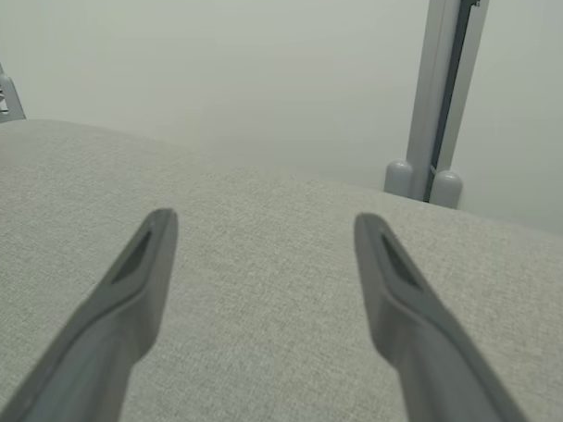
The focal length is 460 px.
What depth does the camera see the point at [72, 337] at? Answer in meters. 0.071 meters.
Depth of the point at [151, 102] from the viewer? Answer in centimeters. 86.3 centimeters.
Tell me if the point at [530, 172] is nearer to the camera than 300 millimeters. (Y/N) N.
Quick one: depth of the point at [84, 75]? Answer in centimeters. 91.7 centimeters.
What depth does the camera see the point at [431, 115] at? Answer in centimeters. 61.8 centimeters.
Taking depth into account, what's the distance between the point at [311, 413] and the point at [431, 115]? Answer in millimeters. 498 millimeters.
